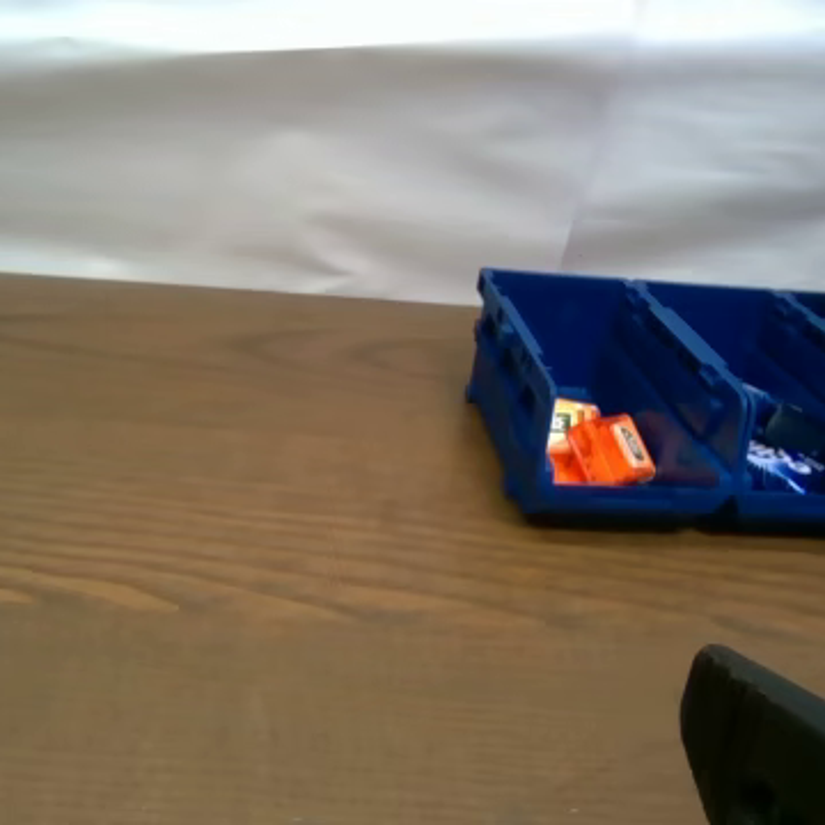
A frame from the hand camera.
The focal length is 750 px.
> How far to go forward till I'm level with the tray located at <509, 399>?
12.0 inches
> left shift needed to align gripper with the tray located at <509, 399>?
No
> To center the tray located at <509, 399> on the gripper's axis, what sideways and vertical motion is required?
Right: 3.6 inches and down: 4.0 inches
